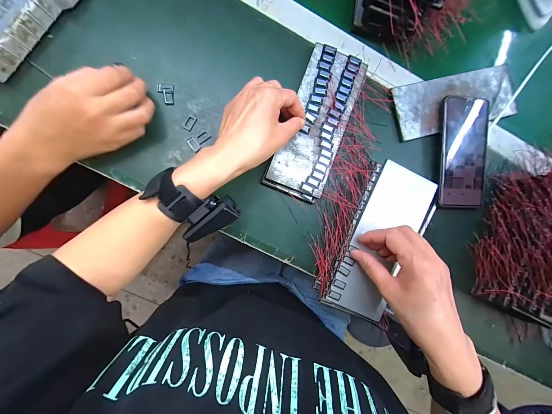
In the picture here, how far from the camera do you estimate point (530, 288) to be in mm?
298

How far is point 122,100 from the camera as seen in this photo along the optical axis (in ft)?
0.867

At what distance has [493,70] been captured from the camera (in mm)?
377

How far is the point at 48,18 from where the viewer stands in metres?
0.292

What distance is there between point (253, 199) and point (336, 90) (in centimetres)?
19.1

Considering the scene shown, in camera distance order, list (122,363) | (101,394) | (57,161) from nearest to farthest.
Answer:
(101,394)
(122,363)
(57,161)

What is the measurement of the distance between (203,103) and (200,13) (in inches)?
4.79

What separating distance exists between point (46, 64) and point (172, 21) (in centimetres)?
17.0

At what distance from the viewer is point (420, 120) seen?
0.360 metres

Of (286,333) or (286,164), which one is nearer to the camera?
(286,333)

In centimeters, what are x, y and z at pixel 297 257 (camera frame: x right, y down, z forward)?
(3.2, 7.4, 34.4)

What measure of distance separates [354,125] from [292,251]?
205 mm

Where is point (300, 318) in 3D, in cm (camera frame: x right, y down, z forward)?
(3.5, 16.0, 34.0)

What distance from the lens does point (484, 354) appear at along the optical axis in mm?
382

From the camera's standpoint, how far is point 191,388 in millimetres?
186

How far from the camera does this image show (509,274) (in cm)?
32.2

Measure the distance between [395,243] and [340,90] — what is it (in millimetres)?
219

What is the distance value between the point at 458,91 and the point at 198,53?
39.0cm

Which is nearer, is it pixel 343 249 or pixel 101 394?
pixel 101 394

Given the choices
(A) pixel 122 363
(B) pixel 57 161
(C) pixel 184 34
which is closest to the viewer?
(A) pixel 122 363

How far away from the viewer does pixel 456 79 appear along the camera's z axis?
36.5 cm

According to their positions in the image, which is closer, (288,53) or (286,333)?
(286,333)

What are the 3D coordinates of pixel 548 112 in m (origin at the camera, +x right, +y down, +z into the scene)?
(0.536, -0.186, 0.468)
